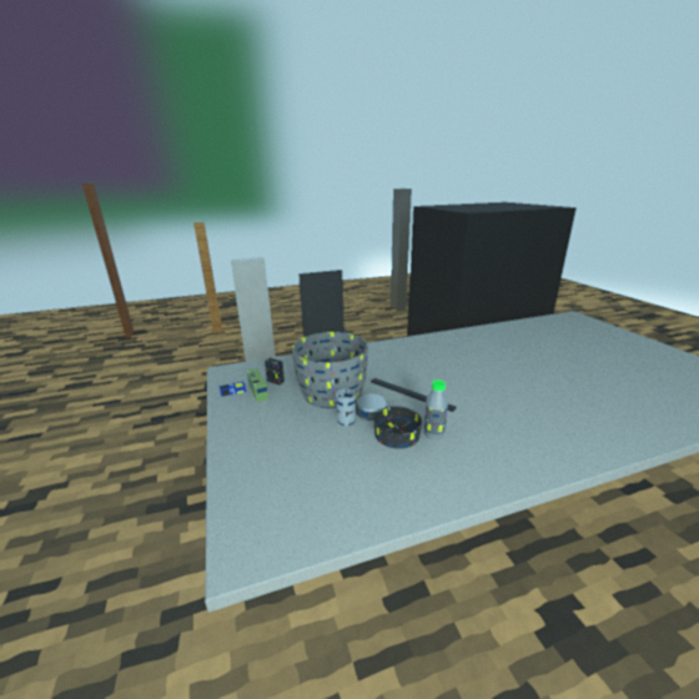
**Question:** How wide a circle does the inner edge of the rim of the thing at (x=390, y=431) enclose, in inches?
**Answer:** 4.5

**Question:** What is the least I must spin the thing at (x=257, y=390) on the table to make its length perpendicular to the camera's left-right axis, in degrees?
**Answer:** 25

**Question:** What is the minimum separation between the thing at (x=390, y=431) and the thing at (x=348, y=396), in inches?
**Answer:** 2.3

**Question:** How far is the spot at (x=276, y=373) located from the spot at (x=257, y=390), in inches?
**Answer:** 4.0

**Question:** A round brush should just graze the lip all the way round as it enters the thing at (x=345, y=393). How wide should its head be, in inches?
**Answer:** 1.7

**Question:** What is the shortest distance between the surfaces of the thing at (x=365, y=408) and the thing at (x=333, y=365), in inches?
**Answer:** 0.6

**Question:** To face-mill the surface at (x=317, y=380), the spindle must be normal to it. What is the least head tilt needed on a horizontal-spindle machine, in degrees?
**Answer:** 4

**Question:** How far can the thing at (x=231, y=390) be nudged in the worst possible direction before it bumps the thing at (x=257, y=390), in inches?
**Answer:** 0.5

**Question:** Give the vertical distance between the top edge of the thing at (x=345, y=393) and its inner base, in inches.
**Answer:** 3.0

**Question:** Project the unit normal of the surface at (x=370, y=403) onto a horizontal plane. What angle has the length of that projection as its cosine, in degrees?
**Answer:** 88

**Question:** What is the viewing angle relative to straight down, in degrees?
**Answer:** 65

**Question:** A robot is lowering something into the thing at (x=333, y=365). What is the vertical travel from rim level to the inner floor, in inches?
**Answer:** 5.9

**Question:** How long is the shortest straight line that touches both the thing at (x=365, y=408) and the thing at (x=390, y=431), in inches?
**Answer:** 0.5

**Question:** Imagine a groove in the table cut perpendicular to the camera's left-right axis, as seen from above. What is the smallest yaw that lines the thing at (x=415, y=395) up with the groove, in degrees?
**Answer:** 51

